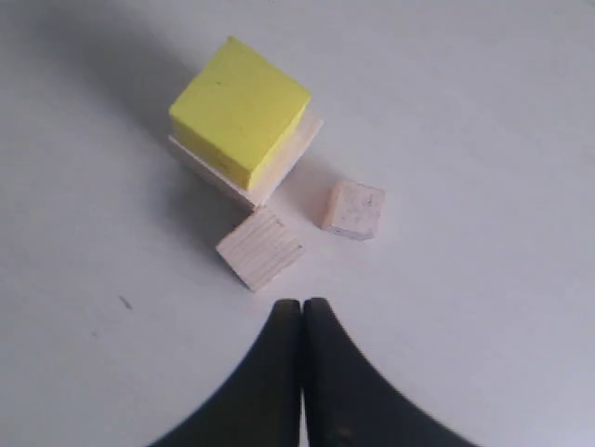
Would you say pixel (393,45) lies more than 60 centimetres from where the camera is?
no
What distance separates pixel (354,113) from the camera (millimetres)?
421 millimetres.
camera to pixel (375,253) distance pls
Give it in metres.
I'd say 0.405 metres.
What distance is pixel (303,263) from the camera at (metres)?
Its depth is about 0.396 metres.
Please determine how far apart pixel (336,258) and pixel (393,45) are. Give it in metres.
Best guess: 0.208 metres.
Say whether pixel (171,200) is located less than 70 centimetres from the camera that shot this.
yes
